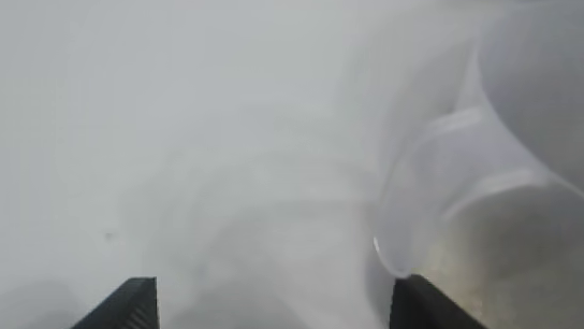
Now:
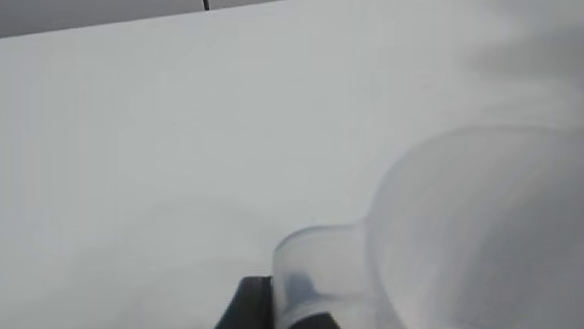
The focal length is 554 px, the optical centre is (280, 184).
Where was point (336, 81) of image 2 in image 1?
out of view
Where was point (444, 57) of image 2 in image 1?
out of view
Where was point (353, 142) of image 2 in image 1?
[281, 53]
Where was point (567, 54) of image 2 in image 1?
out of view
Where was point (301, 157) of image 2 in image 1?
[224, 67]
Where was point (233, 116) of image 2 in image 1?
[140, 24]
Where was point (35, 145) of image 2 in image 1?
out of view
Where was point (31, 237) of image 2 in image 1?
out of view
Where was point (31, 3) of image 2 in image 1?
out of view
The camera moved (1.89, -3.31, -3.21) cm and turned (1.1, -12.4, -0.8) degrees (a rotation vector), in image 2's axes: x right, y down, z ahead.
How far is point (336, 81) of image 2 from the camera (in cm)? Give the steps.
Match in image 1: out of view, so can't triangulate
Depth: about 31.5 cm
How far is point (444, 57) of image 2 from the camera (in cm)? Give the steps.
Match in image 1: out of view, so can't triangulate
Depth: about 32.1 cm
